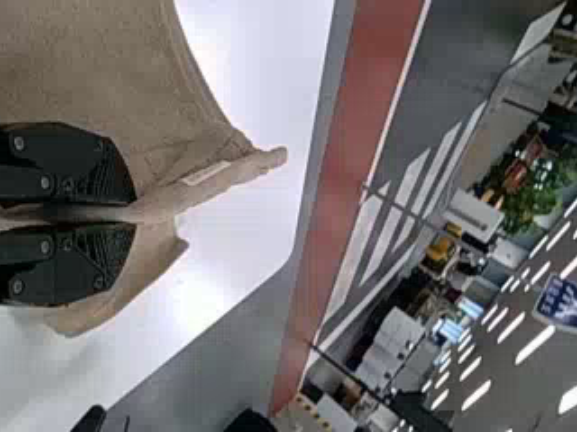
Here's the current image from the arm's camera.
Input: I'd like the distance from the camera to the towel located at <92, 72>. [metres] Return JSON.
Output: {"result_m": 0.27}
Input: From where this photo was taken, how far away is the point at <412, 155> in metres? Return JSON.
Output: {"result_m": 4.30}
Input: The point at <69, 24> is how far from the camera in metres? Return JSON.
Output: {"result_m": 0.25}
